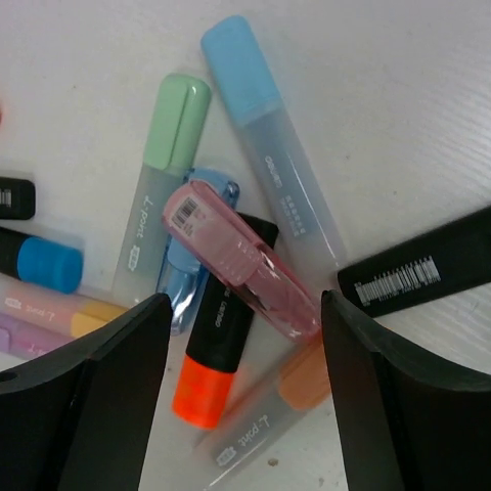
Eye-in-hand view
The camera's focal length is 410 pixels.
The lateral move that lines the hand up with the pale green marker at x=183, y=94 is three centimetres left.
Ignoring sideways offset, the pale green marker at x=183, y=94 is ahead of the fingertips along the approach axis by nine centimetres.
Looking down the gripper's axis, the fingertips are behind the translucent blue pen at x=231, y=50 by nine centimetres.
